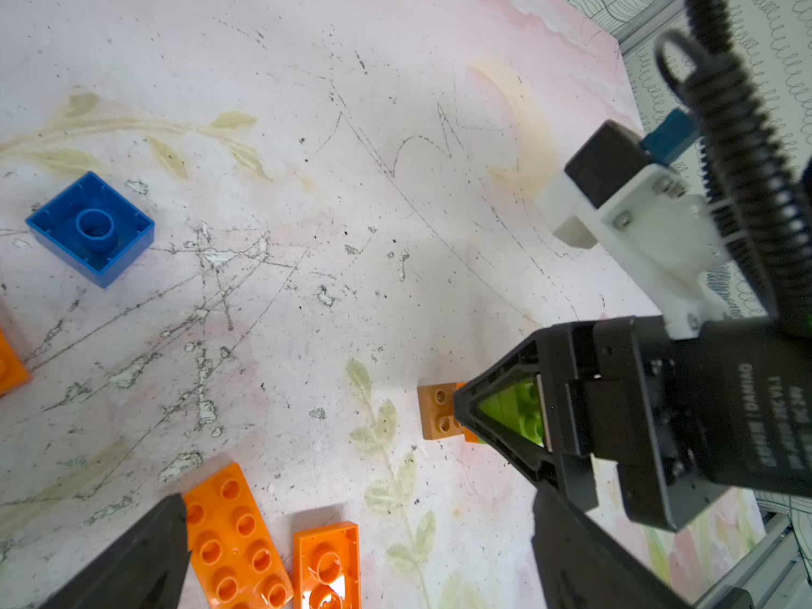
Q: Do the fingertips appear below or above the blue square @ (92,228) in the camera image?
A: below
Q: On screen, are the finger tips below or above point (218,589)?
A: above
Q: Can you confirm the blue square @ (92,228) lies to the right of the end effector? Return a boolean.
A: false
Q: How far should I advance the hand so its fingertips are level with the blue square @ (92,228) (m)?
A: 0.093 m
